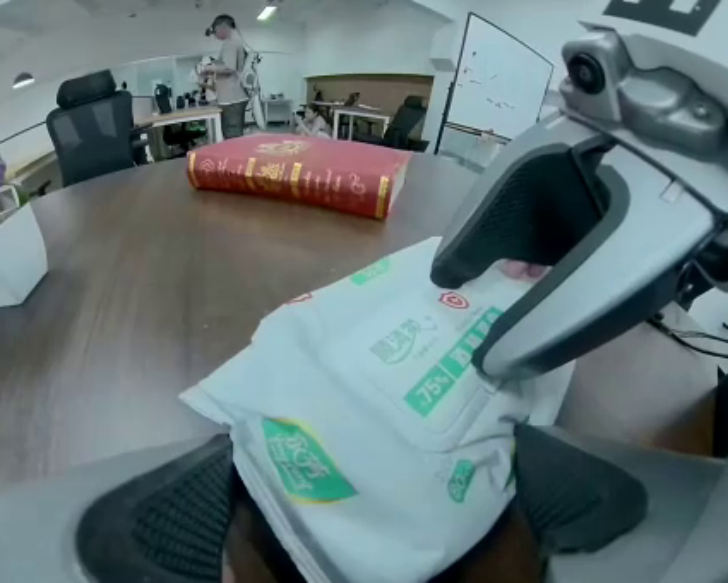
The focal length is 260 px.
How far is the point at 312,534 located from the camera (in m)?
0.06

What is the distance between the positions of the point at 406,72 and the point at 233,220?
13.865 ft

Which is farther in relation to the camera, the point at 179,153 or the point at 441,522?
the point at 179,153

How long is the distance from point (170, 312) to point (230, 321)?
0.04m

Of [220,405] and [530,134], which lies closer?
[220,405]

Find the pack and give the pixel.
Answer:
(369, 427)

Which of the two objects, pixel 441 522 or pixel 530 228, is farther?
pixel 530 228

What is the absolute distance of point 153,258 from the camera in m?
0.19

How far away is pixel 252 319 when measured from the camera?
154 mm

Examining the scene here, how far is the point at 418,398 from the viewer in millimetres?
88

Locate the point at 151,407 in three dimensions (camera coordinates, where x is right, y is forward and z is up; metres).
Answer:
(-0.106, 0.101, -0.055)

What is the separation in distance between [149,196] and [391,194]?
13.03 inches

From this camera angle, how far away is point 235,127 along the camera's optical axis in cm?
281.8

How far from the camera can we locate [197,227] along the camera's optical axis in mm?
238

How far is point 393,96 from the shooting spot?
342.9cm

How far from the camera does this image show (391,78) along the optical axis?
3.32m

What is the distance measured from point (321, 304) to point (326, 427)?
0.07m

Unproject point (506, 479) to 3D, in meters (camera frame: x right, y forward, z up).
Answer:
(0.062, 0.087, -0.081)
